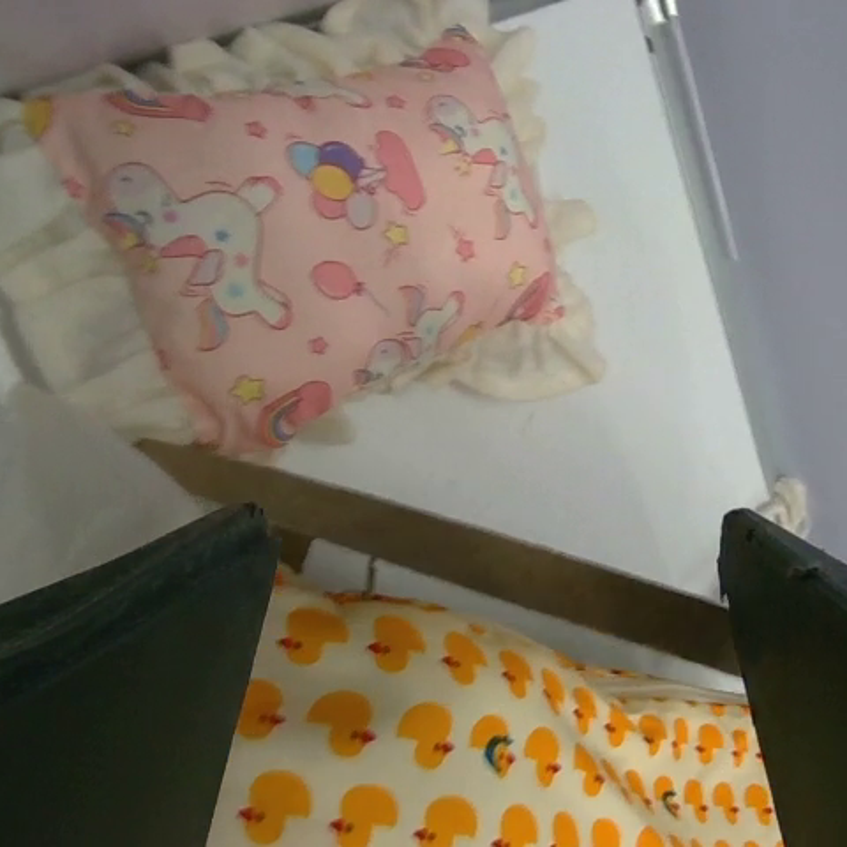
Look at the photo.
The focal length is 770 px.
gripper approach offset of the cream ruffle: 0.111 meters.
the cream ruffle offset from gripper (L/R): Left 0.151 meters.
